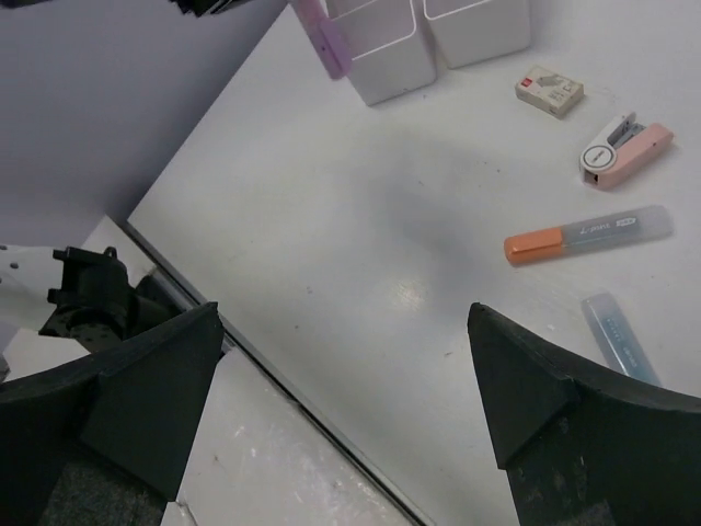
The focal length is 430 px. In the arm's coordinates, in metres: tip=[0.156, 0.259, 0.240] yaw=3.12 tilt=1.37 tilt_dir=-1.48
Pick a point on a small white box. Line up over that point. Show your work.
Small white box: at (550, 91)
Going straight down, the gripper lands at: (495, 403)
Gap right in the picture ≈ 0.091 m
Gap up in the picture ≈ 0.267 m
Picture right, in the arm's axes = (cos(yaw), sin(yaw)) = (cos(3.12), sin(3.12)) = (-1.000, 0.022)
Picture up, in the arm's axes = (-sin(yaw), cos(yaw)) = (-0.022, -1.000)
Move = gap right * picture right + gap up * picture up = 0.091 * (-1.000, 0.022) + 0.267 * (-0.022, -1.000) = (-0.097, -0.265) m
Target = tip + move = (0.156, 0.259) + (-0.097, -0.265) = (0.059, -0.006) m
Length of the move = sqrt((-0.097)^2 + (-0.265)^2) = 0.282 m
Lined up before the move (within 0.02 m)? 0.282 >= 0.02, so no
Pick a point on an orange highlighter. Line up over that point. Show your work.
Orange highlighter: at (586, 236)
Going straight down, the gripper lands at: (495, 403)
Gap right in the picture ≈ 0.089 m
Gap up in the picture ≈ 0.117 m
Picture right, in the arm's axes = (cos(yaw), sin(yaw)) = (cos(3.12), sin(3.12)) = (-1.000, 0.022)
Picture up, in the arm's axes = (-sin(yaw), cos(yaw)) = (-0.022, -1.000)
Move = gap right * picture right + gap up * picture up = 0.089 * (-1.000, 0.022) + 0.117 * (-0.022, -1.000) = (-0.092, -0.115) m
Target = tip + move = (0.156, 0.259) + (-0.092, -0.115) = (0.064, 0.144) m
Length of the move = sqrt((-0.092)^2 + (-0.115)^2) = 0.147 m
Lined up before the move (within 0.02 m)? 0.147 >= 0.02, so no
